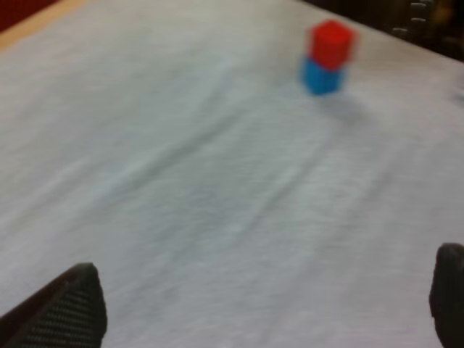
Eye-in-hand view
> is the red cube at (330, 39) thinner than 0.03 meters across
no
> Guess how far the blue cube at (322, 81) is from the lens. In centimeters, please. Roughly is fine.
54 centimeters
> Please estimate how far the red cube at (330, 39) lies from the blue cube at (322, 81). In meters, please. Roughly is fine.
0.05 meters
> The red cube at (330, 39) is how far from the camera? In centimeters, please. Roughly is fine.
51 centimeters
